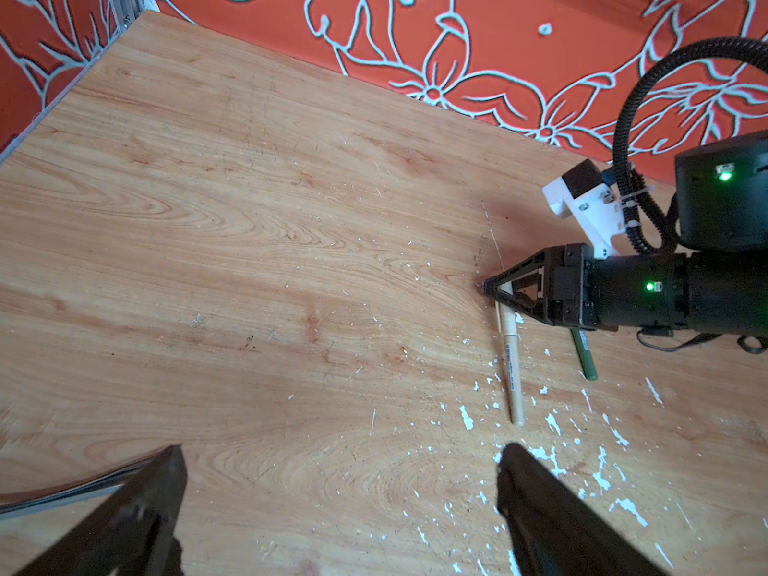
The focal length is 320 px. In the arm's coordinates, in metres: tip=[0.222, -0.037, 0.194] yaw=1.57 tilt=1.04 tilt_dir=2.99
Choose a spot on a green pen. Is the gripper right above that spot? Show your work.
Green pen: at (591, 370)
Going straight down, the gripper lands at: (279, 483)
Error right in the picture ≈ 0.333 m
Error up in the picture ≈ 0.098 m
Picture right, in the arm's axes = (cos(yaw), sin(yaw)) = (cos(1.57), sin(1.57)) = (0.001, 1.000)
Picture up, in the arm's axes = (-sin(yaw), cos(yaw)) = (-1.000, 0.001)
Move = error right × picture right + error up × picture up = 0.333 × (0.001, 1.000) + 0.098 × (-1.000, 0.001) = (-0.098, 0.333) m
New position = tip + move = (0.222, -0.037) + (-0.098, 0.333) = (0.124, 0.296) m
Distance to move = √((-0.098)² + 0.333²) = 0.347 m
Lined up (within 0.02 m)? 0.347 ≥ 0.02, so no
